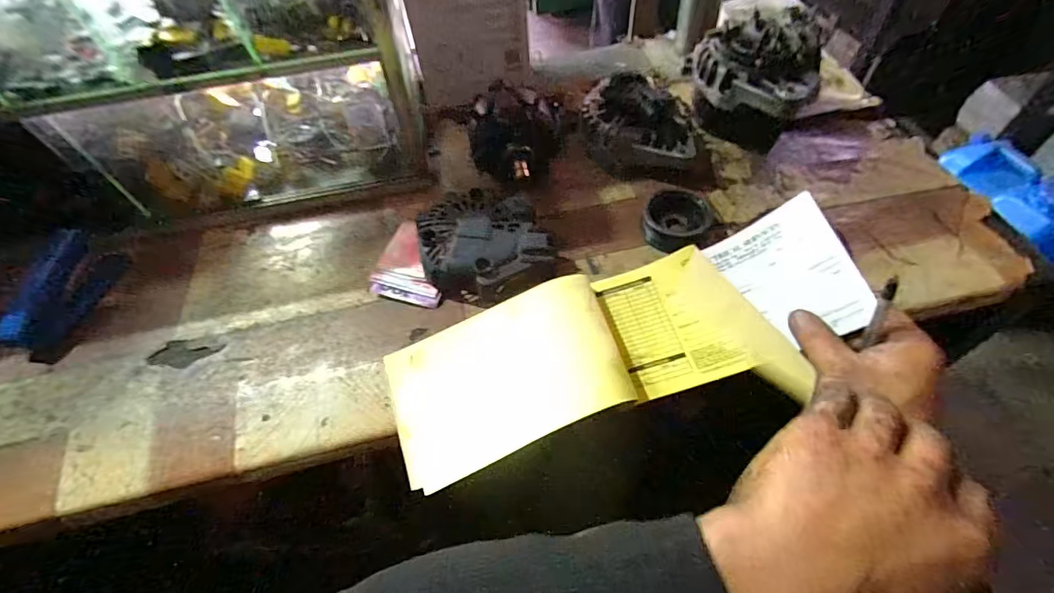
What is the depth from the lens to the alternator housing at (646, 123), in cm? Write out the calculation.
Edge pixels: (583, 126), (696, 126)
Physical size across the line of sight: about 12.4 cm
Size in the image = 696 - 583 = 113 px
Focal length: about 460 px
Depth = focal length * physical size / size in the image = 460 * 12.4 / 113 = 50.5 cm
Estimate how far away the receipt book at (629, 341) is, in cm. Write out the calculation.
Edge pixels: (400, 442), (866, 280)
Physical size across the line of sight: about 38.8 cm
Size in the image = sqrt((866 - 400)^2 + (442 - 280)^2) = 493 px
Depth = focal length * physical size / size in the image = 460 * 38.8 / 493 = 36.2 cm
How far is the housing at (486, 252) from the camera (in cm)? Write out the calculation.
Edge pixels: (418, 248), (557, 249)
Physical size across the line of sight: about 12.8 cm
Size in the image = sqrt((557 - 418)^2 + (249 - 248)^2) = 139 px
Depth = focal length * physical size / size in the image = 460 * 12.8 / 139 = 42.4 cm
